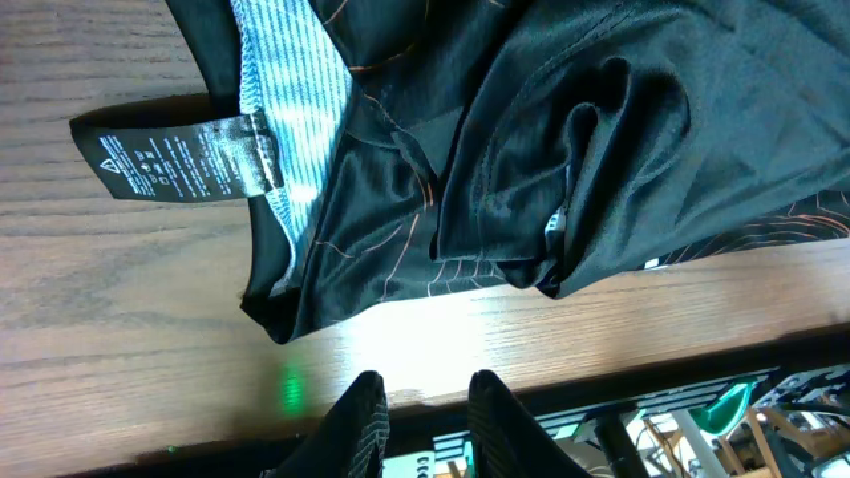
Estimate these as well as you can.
### Aligning with the label at pixel (178,158). Lateral correction? Vertical correction in inches?
Just 3.1 inches to the left and 1.4 inches up.

### From the fingertips, how far forward (along the gripper axis) is the label at pixel (178,158) in inches?
Around 2.5 inches forward.

